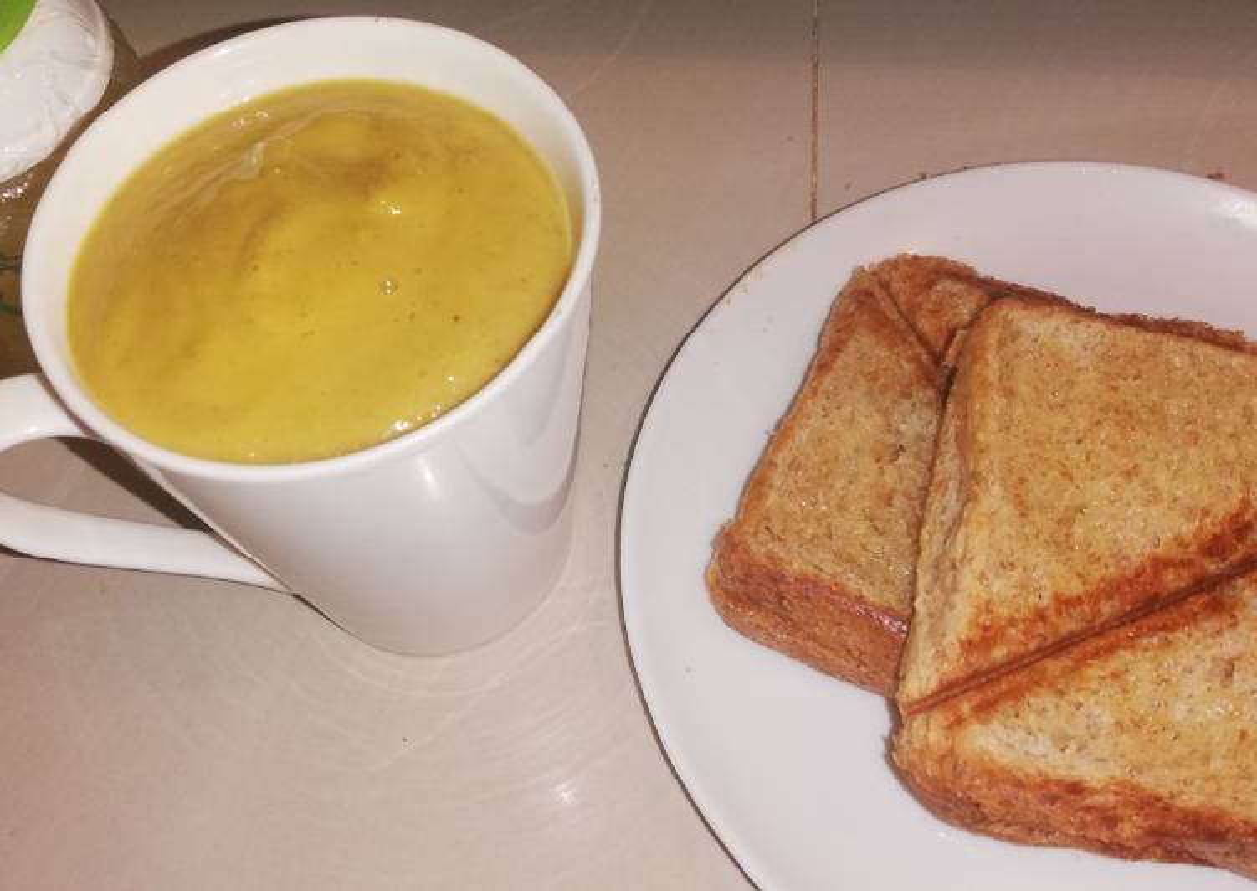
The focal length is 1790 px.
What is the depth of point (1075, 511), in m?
0.350
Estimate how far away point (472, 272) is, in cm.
29.0
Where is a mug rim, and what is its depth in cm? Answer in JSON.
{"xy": [370, 453], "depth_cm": 26.8}
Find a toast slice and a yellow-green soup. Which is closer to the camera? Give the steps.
Toast slice: pixel (851, 476), depth ~ 36.8 cm
Yellow-green soup: pixel (318, 272), depth ~ 28.7 cm
Compare the depths: 28.7 < 36.8
Closer: yellow-green soup
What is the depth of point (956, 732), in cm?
32.8
